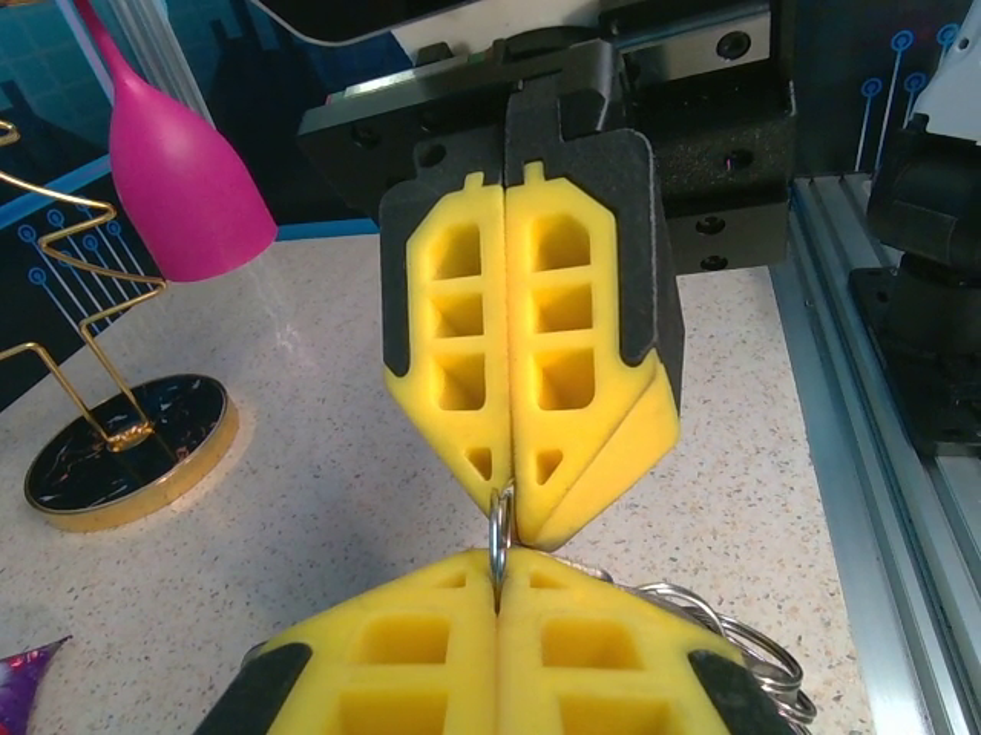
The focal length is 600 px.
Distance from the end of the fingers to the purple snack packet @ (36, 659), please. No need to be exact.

about 358 millimetres

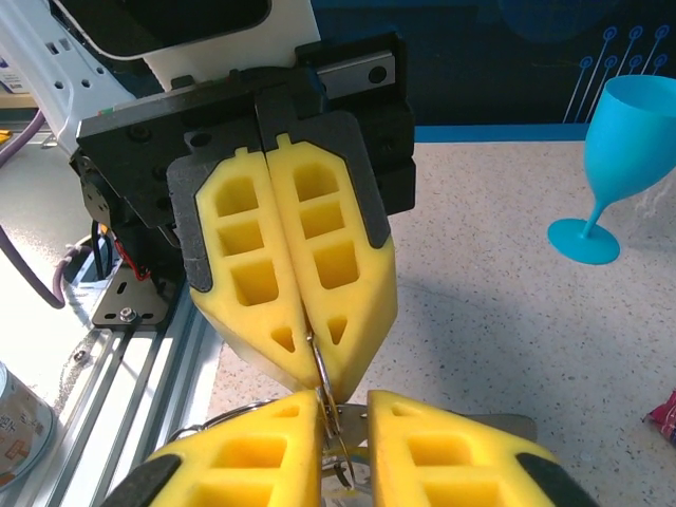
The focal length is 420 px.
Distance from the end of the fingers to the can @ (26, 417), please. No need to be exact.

about 297 millimetres

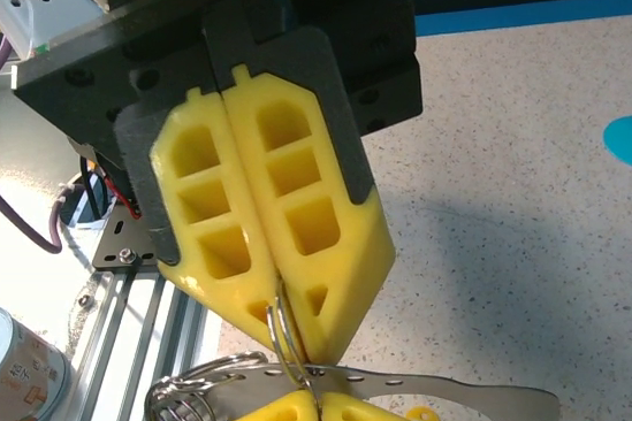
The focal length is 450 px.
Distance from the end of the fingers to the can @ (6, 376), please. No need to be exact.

about 273 millimetres

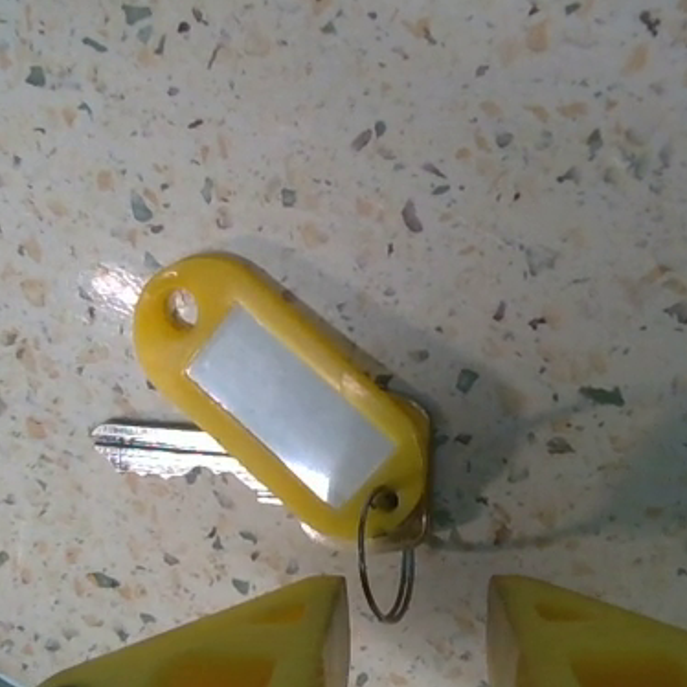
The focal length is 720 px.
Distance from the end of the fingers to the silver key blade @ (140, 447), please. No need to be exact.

about 49 millimetres

